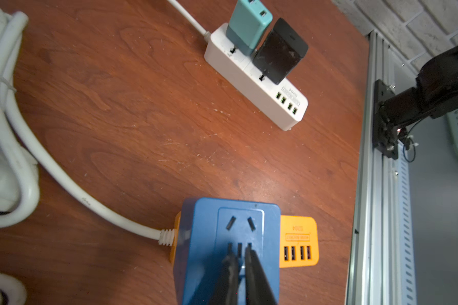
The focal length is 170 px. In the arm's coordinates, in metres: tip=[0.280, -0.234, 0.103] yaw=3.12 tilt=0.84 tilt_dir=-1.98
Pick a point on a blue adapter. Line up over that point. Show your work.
Blue adapter: at (204, 239)
Spot straight below the gripper: (243, 254)
Offset right in the picture ~ -0.022 m
Offset up in the picture ~ 0.010 m
Picture right, in the arm's axes = (cos(yaw), sin(yaw)) = (cos(3.12), sin(3.12)) = (-1.000, 0.022)
Picture up, in the arm's axes = (-sin(yaw), cos(yaw)) = (-0.022, -1.000)
Move = offset right * picture right + offset up * picture up = -0.022 * (-1.000, 0.022) + 0.010 * (-0.022, -1.000) = (0.022, -0.010) m
Goal = tip + move = (0.280, -0.234) + (0.022, -0.010) = (0.302, -0.244) m
Length of the move = sqrt(0.022**2 + (-0.010)**2) = 0.024 m
Already lined up (within 0.02 m)? 0.024 >= 0.02, so no
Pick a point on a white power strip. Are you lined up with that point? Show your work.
White power strip: at (256, 84)
Spot straight below the gripper: (243, 254)
Offset right in the picture ~ 0.046 m
Offset up in the picture ~ 0.168 m
Picture right, in the arm's axes = (cos(yaw), sin(yaw)) = (cos(3.12), sin(3.12)) = (-1.000, 0.022)
Picture up, in the arm's axes = (-sin(yaw), cos(yaw)) = (-0.022, -1.000)
Move = offset right * picture right + offset up * picture up = 0.046 * (-1.000, 0.022) + 0.168 * (-0.022, -1.000) = (-0.050, -0.167) m
Goal = tip + move = (0.280, -0.234) + (-0.050, -0.167) = (0.230, -0.401) m
Length of the move = sqrt((-0.050)**2 + (-0.167)**2) = 0.174 m
Lined up (within 0.02 m)? 0.174 >= 0.02, so no
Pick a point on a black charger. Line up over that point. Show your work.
Black charger: at (280, 50)
Spot straight below the gripper: (243, 254)
Offset right in the picture ~ 0.059 m
Offset up in the picture ~ 0.189 m
Picture right, in the arm's axes = (cos(yaw), sin(yaw)) = (cos(3.12), sin(3.12)) = (-1.000, 0.022)
Picture up, in the arm's axes = (-sin(yaw), cos(yaw)) = (-0.022, -1.000)
Move = offset right * picture right + offset up * picture up = 0.059 * (-1.000, 0.022) + 0.189 * (-0.022, -1.000) = (-0.063, -0.188) m
Goal = tip + move = (0.280, -0.234) + (-0.063, -0.188) = (0.217, -0.422) m
Length of the move = sqrt((-0.063)**2 + (-0.188)**2) = 0.198 m
Already lined up (within 0.02 m)? 0.198 >= 0.02, so no
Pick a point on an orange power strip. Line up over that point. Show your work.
Orange power strip: at (298, 232)
Spot straight below the gripper: (243, 254)
Offset right in the picture ~ 0.095 m
Offset up in the picture ~ 0.002 m
Picture right, in the arm's axes = (cos(yaw), sin(yaw)) = (cos(3.12), sin(3.12)) = (-1.000, 0.022)
Picture up, in the arm's axes = (-sin(yaw), cos(yaw)) = (-0.022, -1.000)
Move = offset right * picture right + offset up * picture up = 0.095 * (-1.000, 0.022) + 0.002 * (-0.022, -1.000) = (-0.095, 0.000) m
Goal = tip + move = (0.280, -0.234) + (-0.095, 0.000) = (0.185, -0.234) m
Length of the move = sqrt((-0.095)**2 + 0.000**2) = 0.095 m
Already lined up (within 0.02 m)? 0.095 >= 0.02, so no
